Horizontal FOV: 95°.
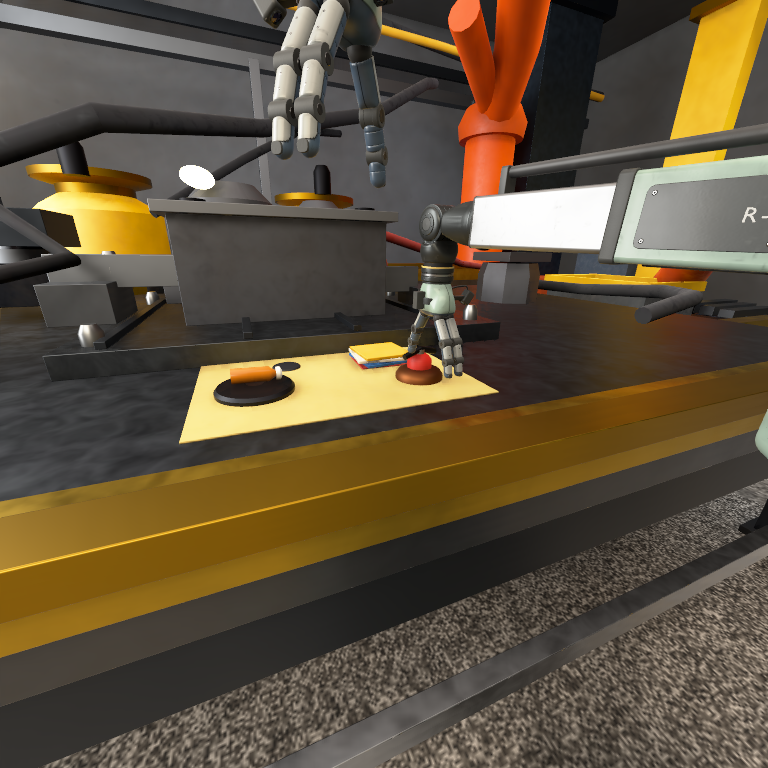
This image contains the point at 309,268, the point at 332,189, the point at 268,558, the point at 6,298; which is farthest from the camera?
the point at 332,189

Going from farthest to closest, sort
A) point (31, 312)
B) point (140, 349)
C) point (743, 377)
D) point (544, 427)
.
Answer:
point (31, 312) > point (140, 349) > point (743, 377) > point (544, 427)

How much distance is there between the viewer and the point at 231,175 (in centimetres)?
378.2

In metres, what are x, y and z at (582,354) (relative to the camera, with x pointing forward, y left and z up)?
(1.033, -0.587, 0.087)

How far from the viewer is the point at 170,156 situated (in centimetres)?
354.4

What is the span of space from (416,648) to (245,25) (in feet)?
16.04

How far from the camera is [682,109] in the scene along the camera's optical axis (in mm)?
2650

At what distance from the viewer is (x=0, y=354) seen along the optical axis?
3.175ft

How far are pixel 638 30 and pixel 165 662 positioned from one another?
6.58 metres

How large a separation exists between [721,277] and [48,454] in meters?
5.46

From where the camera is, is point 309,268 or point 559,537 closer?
point 559,537

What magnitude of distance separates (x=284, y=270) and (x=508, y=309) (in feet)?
3.96

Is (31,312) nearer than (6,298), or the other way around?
(6,298)

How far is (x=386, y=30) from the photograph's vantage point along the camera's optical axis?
9.864 feet

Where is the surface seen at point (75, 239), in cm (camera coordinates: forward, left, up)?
(141.3, 124.9, 58.5)

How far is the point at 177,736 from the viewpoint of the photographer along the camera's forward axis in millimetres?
827

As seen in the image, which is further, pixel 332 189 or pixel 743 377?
pixel 332 189

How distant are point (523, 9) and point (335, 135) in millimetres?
1378

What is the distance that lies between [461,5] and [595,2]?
1.70m

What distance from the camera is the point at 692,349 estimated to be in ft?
3.61

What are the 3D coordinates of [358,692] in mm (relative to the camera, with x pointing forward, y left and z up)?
(913, 67, -807)

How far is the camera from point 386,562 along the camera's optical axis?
428 mm

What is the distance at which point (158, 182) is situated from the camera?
357.7cm
